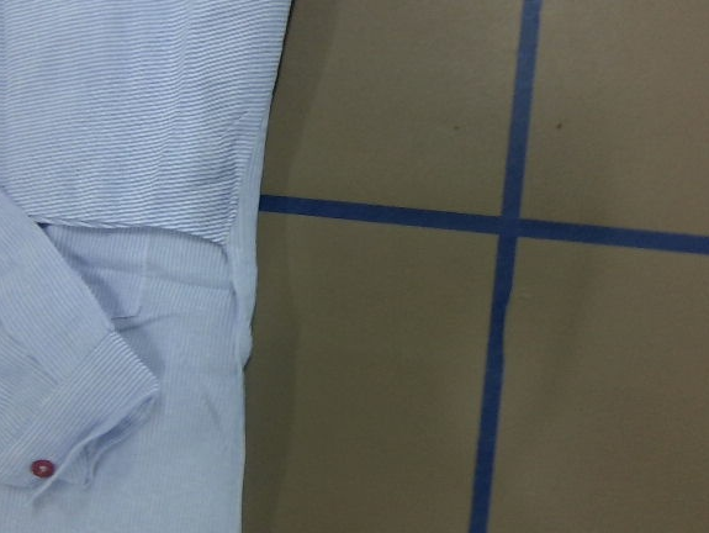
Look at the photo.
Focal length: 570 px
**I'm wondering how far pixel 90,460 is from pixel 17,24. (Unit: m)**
0.264

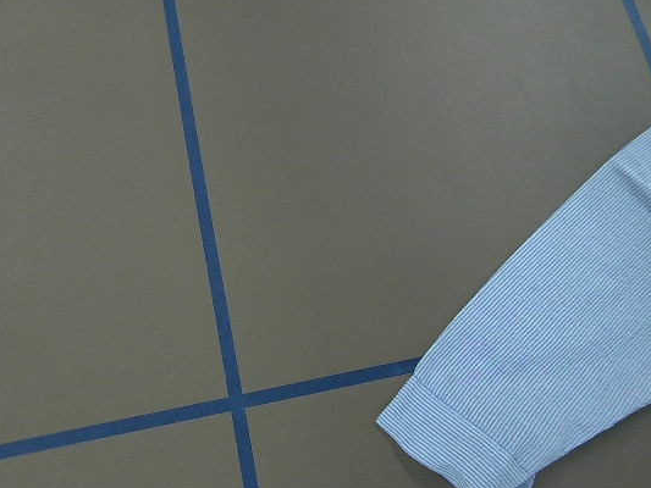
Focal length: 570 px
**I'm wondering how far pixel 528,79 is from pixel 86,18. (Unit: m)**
0.373

